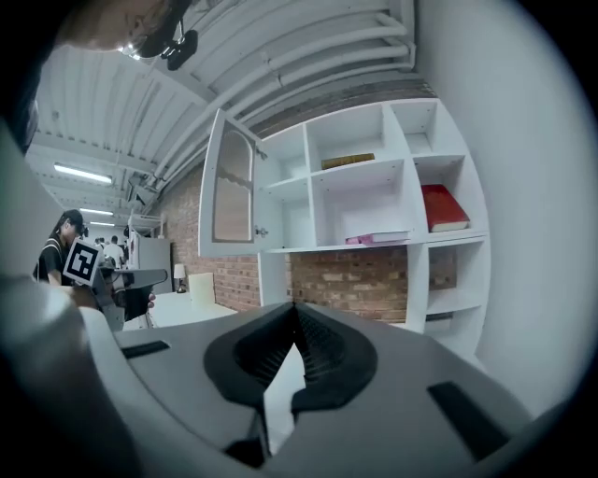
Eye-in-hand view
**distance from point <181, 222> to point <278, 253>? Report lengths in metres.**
About 1.859 m, straight-line.

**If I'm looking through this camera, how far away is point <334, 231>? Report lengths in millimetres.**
Looks like 770 mm.

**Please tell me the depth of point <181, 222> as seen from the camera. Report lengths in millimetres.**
About 1750 mm from the camera.

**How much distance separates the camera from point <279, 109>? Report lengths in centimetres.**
The depth is 110.1 cm.

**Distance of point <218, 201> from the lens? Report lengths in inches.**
About 19.2 in.

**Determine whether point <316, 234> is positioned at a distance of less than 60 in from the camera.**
yes

